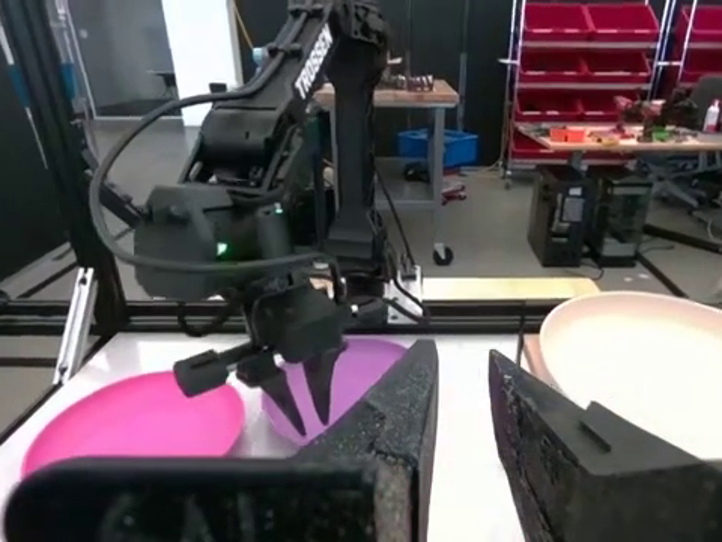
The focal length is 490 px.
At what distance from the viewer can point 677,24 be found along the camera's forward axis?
3490 millimetres

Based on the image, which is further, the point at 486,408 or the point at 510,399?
the point at 486,408

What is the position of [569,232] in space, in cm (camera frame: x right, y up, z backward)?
(122.4, 22.5, -277.1)

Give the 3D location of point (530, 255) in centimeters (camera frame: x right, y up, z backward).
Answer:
(105.0, 9.7, -295.0)

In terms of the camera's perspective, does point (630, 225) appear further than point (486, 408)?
Yes

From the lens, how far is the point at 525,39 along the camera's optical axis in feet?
11.996

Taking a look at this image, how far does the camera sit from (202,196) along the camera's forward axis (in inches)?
13.12

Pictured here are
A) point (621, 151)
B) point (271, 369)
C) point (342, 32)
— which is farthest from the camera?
point (621, 151)

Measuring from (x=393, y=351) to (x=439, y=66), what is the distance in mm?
3839

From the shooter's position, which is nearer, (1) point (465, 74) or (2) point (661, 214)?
(2) point (661, 214)

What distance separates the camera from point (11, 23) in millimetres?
557

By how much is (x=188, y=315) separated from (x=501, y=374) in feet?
2.294

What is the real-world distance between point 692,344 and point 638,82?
13.108ft

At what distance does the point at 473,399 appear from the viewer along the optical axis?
1.808 feet

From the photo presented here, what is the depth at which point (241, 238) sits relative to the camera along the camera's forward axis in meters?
0.354

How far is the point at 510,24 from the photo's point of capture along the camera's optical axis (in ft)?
12.328

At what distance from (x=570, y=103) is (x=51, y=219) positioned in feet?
12.141

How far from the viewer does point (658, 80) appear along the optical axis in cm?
365.2

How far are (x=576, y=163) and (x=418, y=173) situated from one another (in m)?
1.074

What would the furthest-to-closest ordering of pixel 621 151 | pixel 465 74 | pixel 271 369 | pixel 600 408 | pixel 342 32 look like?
1. pixel 465 74
2. pixel 621 151
3. pixel 342 32
4. pixel 271 369
5. pixel 600 408

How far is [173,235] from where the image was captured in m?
0.332

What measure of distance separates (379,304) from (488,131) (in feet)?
12.585

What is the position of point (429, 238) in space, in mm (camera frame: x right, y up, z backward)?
(452, 210, -3181)
